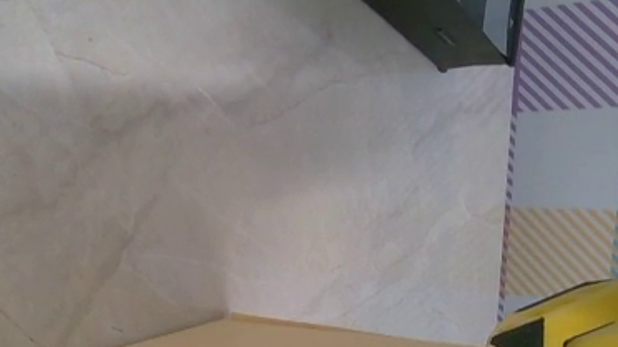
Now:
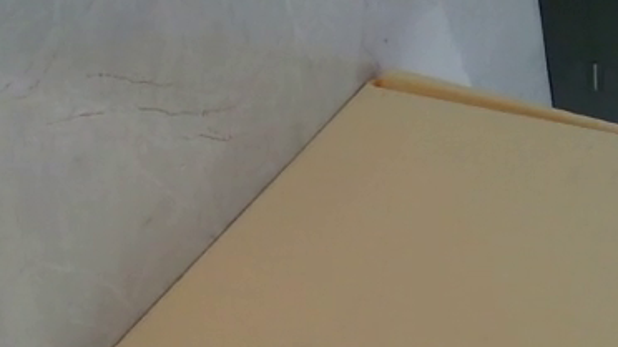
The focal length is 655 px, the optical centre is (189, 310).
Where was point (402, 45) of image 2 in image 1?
[117, 35]
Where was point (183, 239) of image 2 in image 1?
out of view
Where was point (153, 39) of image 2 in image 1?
out of view
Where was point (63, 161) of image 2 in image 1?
out of view
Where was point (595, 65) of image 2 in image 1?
out of view
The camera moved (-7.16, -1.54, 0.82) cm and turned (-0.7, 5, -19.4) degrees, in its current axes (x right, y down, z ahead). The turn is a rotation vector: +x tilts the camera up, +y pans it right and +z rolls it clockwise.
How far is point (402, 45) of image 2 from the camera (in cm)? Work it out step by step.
Same point in image 1: (117, 35)
Lens distortion: small
With the camera's turn undone = (117, 35) rotated by (0.7, -5, 19.4) degrees = (158, 6)
Shift in x = 158 - 402 = -244 px
Pixels from centre = 158 - 189 = -31 px
Depth = (focal length × move right - pixels from centre × move ahead) / shift = (655 × (-7.16) - (-31) × 0.82) / (-244) = (-4689.8 - (-25.42)) / (-244) = -4664.38 / (-244) = 19.1 cm
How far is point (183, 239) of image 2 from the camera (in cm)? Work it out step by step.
Same point in image 1: out of view, so can't triangulate
Depth by eye ≈ 14.9 cm
